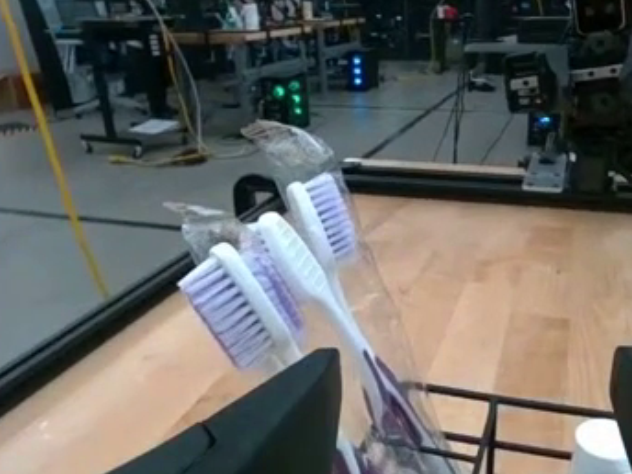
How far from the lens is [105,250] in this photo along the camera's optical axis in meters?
3.110

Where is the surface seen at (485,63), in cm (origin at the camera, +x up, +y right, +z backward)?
(39.6, 38.7, -132.4)

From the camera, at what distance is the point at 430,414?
220 millimetres

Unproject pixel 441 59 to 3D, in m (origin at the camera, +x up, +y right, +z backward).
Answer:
(1.697, 1.213, -5.646)

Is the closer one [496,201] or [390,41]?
[496,201]

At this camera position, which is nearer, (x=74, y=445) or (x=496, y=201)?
(x=74, y=445)

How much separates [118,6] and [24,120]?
6.074 ft

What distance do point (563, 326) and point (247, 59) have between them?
5.099m

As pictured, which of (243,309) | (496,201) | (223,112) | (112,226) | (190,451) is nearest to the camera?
(190,451)

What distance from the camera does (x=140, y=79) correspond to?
518.1 cm

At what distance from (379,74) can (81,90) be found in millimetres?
2781

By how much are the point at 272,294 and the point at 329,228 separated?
0.041m

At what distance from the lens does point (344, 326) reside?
188 mm

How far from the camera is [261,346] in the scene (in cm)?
15.5

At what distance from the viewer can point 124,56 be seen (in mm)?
5169

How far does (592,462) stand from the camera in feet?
0.606

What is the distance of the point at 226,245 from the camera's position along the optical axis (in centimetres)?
15.4

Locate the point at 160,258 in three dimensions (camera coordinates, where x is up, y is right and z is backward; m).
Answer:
(-0.103, -0.714, -2.973)

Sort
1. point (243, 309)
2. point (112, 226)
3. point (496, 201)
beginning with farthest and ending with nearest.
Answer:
1. point (112, 226)
2. point (496, 201)
3. point (243, 309)

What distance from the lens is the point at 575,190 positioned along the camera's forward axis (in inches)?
27.47

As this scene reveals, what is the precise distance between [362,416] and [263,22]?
547.6 cm

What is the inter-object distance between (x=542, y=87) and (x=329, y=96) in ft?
18.920

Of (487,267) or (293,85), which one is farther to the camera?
(293,85)
